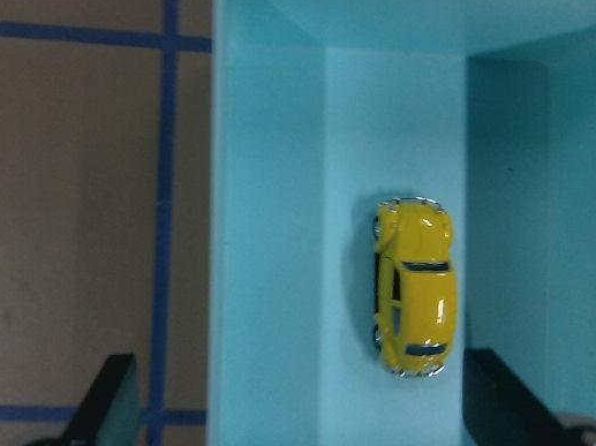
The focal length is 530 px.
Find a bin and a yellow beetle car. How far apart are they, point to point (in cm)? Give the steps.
Bin: at (266, 239), depth ≈ 34.3 cm
Yellow beetle car: at (414, 288), depth ≈ 30.6 cm
Difference across the image ≈ 8.8 cm
Depth difference = 34.3 - 30.6 = 3.7 cm
Straight-line distance = √(difference across the image² + depth difference²) = √(8.8² + 3.7²) = 9.5 cm
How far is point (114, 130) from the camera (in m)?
0.341
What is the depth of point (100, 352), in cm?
33.7
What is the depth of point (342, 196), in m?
0.350
